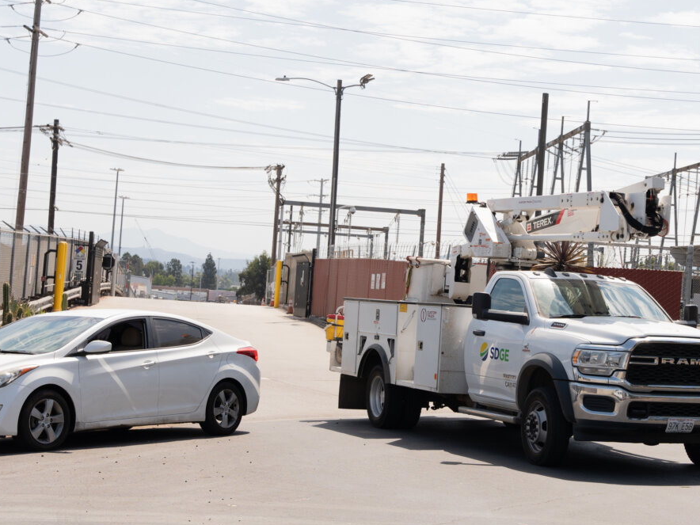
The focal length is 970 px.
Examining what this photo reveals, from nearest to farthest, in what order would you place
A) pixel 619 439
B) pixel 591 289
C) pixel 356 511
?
pixel 356 511 < pixel 619 439 < pixel 591 289

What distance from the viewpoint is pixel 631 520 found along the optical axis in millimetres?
7650

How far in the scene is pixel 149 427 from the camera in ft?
43.3

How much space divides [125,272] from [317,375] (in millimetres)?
57320

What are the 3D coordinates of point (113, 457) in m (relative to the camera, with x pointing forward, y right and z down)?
(10.08, -2.45, 2.02)

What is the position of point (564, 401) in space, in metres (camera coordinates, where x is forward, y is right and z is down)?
(9.92, 2.20, 1.42)

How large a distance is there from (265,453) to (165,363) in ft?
5.95

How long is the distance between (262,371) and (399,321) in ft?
30.2

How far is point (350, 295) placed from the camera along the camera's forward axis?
3448 centimetres

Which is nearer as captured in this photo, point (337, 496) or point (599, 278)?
point (337, 496)

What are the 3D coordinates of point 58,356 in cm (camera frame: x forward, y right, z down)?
(1056, -317, 103)

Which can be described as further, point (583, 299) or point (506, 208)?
point (506, 208)

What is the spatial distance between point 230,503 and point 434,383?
487 centimetres

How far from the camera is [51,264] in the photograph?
33.8m

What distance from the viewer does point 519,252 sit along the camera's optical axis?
13740 millimetres

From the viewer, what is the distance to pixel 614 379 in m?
9.76

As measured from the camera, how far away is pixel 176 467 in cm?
954

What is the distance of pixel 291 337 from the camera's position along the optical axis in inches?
1210

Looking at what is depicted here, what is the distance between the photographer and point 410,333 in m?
13.0

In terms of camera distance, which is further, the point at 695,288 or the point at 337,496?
the point at 695,288

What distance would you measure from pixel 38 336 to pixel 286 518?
5054 mm

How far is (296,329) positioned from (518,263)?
20.8 metres

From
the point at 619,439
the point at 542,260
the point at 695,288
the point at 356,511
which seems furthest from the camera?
the point at 695,288
